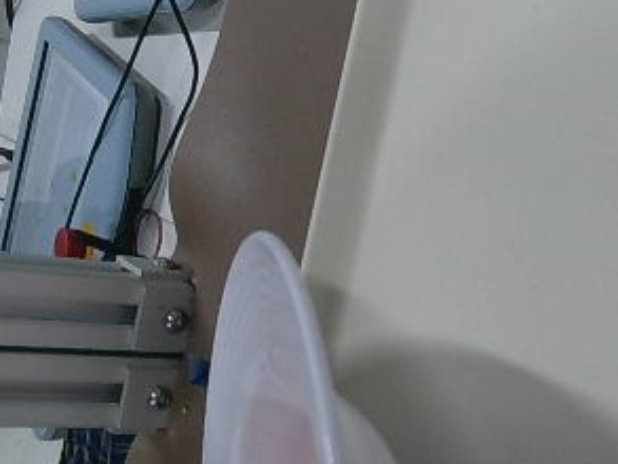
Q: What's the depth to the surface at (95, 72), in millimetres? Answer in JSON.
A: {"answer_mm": 712}
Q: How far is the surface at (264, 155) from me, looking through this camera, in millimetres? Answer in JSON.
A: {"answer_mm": 351}
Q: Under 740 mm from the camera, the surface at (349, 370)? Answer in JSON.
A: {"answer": true}
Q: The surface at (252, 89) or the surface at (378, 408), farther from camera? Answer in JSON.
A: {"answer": "surface at (252, 89)"}
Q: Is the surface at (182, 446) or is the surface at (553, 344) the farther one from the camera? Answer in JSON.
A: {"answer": "surface at (182, 446)"}
